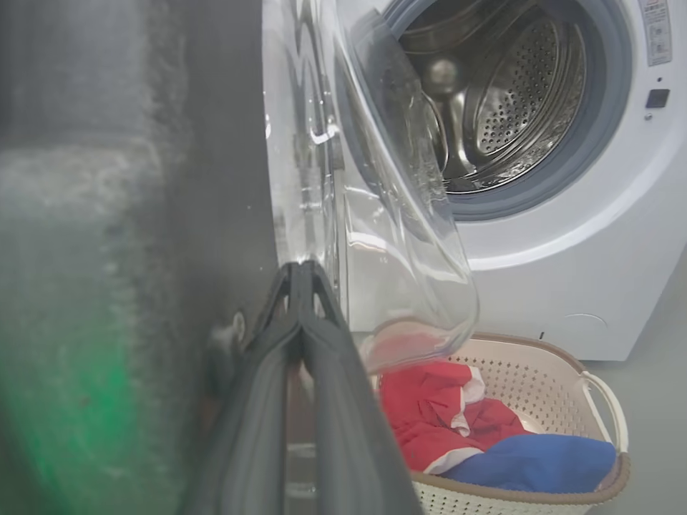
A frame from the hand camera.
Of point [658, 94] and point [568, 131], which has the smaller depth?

Point [658, 94].

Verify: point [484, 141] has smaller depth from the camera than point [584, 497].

no

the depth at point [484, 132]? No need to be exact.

Somewhere near 520 mm.

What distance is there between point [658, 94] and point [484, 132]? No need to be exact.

204 mm

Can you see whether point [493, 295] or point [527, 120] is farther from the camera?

Point [493, 295], I'd say.

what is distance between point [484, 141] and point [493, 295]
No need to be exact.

Best guess: 251 mm.

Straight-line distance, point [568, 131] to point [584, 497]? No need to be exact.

Around 452 mm.

